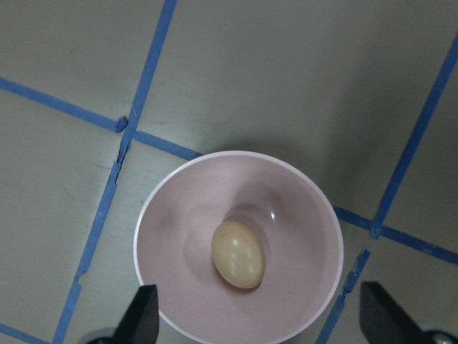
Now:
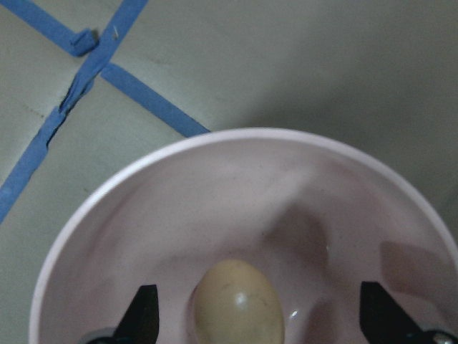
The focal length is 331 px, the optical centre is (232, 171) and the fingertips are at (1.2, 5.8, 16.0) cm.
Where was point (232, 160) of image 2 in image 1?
[212, 168]
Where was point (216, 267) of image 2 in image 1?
[219, 227]
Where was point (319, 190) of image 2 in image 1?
[261, 177]
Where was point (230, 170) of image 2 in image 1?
[214, 173]
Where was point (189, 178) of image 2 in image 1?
[193, 183]
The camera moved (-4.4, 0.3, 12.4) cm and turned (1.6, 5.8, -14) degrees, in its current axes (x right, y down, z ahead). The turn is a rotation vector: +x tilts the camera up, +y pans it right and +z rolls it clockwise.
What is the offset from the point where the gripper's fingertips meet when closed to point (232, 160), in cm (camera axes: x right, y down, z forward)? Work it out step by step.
In image 1: (212, 168)
Lens distortion: small
With the camera's turn undone = (212, 168) rotated by (-1.6, -5.8, 14) degrees = (179, 168)
Disparity in x = 179 − 232 = -53 px
Pixels from centre = 179 − 232 = -53 px
Depth = (focal length × move right − pixels from centre × move ahead) / disparity = (331 × (-4.4) − (-53) × 12.4) / (-53) = (-1456.4 − (-657.2)) / (-53) = -799.2 / (-53) = 15.1 cm
Right of the camera = (x − centre x) × depth / focal length = (232 − 232) × 15.1 / 331 = 0.0 cm
Down from the camera = (y − centre y) × depth / focal length = (160 − 171) × 15.1 / 331 = -0.5 cm
Offset = (right, down, depth) − fingertips = (0.0, -0.5, 15.1) − (1.2, 5.8, 16.0) = (-1.2, -6.3, -0.9) cm
Is that point where the fingertips would close? no
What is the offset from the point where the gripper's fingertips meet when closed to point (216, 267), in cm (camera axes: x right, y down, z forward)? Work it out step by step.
In image 1: (219, 227)
Lens distortion: small
With the camera's turn undone = (219, 227) rotated by (-1.6, -5.8, 14) degrees = (171, 228)
Disparity in x = 171 − 216 = -45 px
Pixels from centre = 171 − 232 = -61 px
Depth = (focal length × move right − pixels from centre × move ahead) / disparity = (331 × (-4.4) − (-61) × 12.4) / (-45) = (-1456.4 − (-756.4)) / (-45) = -700 / (-45) = 15.6 cm
Right of the camera = (x − centre x) × depth / focal length = (216 − 232) × 15.6 / 331 = -0.8 cm
Down from the camera = (y − centre y) × depth / focal length = (267 − 171) × 15.6 / 331 = 4.5 cm
Offset = (right, down, depth) − fingertips = (-0.8, 4.5, 15.6) − (1.2, 5.8, 16.0) = (-2.0, -1.3, -0.4) cm
Is that point where the fingertips would close? maybe
